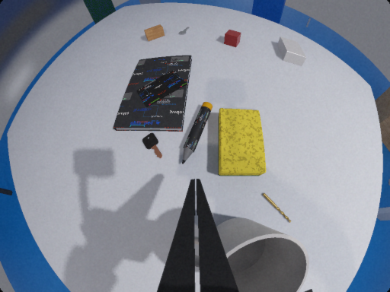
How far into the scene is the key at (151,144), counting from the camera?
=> Maybe 23.4 cm.
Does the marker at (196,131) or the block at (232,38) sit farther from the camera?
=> The more distant is the block.
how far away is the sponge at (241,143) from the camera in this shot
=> About 19.8 cm from the camera.
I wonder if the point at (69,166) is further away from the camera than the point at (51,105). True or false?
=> false
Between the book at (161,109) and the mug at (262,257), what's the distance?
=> Just about 28.1 cm.
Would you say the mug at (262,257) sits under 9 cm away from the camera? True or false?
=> false
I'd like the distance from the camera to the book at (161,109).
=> Depth: 24.4 cm.
